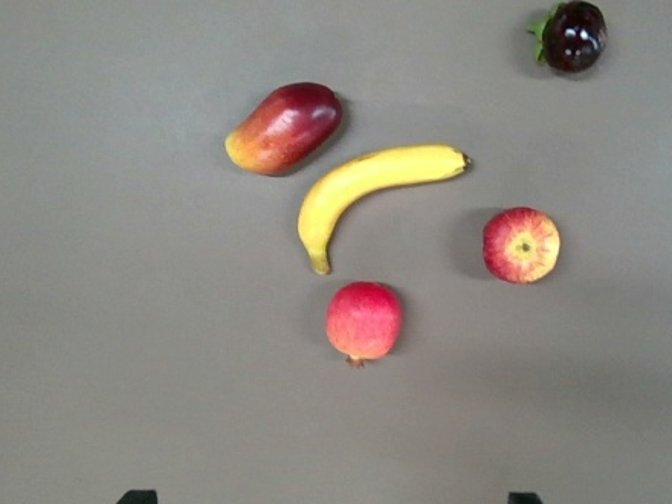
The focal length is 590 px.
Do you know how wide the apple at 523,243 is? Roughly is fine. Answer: 0.07 meters
